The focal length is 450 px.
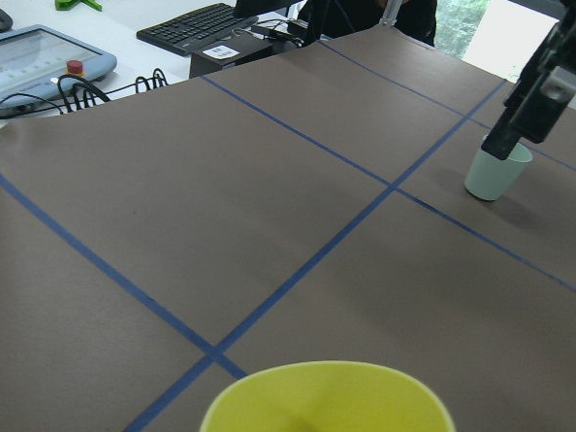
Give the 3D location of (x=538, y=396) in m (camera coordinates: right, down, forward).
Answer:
(0.249, 0.179, 0.443)

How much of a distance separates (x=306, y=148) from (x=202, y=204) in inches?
8.97

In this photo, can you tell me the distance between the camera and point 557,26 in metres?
0.31

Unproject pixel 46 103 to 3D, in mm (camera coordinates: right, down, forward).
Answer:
(-418, -194, 780)

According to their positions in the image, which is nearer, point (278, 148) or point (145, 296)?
point (145, 296)

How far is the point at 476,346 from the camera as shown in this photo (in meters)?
0.47

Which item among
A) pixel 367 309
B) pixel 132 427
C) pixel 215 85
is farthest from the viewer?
pixel 215 85

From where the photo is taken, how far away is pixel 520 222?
0.69 m

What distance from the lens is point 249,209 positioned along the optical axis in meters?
0.56

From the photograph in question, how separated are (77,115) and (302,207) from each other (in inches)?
13.23

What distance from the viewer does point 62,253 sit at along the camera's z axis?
0.44 m

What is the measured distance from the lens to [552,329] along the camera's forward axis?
522 millimetres

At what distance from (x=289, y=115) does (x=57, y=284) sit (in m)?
0.48

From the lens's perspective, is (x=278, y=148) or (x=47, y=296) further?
(x=278, y=148)

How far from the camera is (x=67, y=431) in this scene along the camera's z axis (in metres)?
0.32

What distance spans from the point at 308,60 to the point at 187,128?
43.5 centimetres

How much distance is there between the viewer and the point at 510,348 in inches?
18.99

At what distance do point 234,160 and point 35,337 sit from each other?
1.125ft

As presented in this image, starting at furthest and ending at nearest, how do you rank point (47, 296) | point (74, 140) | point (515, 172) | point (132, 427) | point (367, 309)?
point (515, 172) > point (74, 140) > point (367, 309) > point (47, 296) > point (132, 427)

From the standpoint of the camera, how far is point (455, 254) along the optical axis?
1.923 ft

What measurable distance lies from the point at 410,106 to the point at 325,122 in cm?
25.0

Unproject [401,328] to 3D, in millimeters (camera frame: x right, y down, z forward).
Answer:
(119, 118, 469)

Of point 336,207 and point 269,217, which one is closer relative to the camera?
point 269,217
